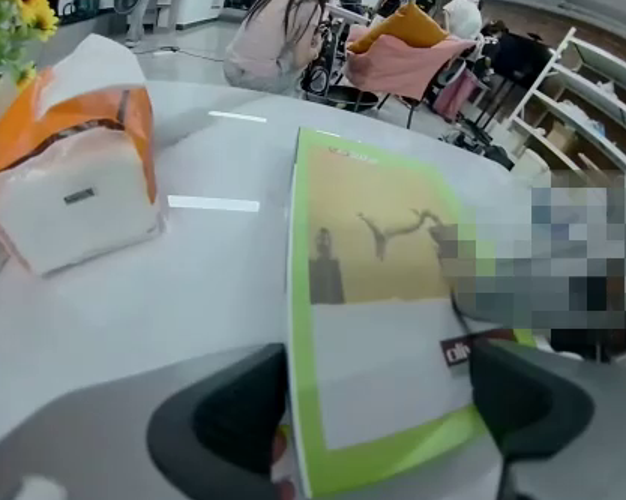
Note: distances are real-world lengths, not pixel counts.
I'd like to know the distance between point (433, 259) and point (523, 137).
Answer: 335.4 cm
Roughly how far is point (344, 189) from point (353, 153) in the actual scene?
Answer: 3.5 cm
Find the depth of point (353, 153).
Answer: 14.0 cm
